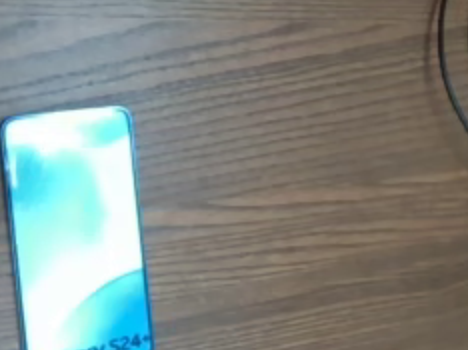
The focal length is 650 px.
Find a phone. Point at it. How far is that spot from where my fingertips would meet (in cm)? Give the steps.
Where the fingertips would meet: at (267, 323), depth ≈ 9.5 cm
Phone: at (65, 149), depth ≈ 38.3 cm
Forward = object depth - fingertip depth = 38.3 - 9.5 = 28.8 cm
Right of the fingertips ≈ -12.2 cm
Down from the fingertips ≈ -0.1 cm
Distance = √(forward² + right² + down²) = √(28.8² + (-12.2)² + (-0.1)²) = 31.3 cm
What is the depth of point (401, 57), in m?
0.510
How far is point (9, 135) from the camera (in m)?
0.370
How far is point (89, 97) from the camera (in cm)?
40.0
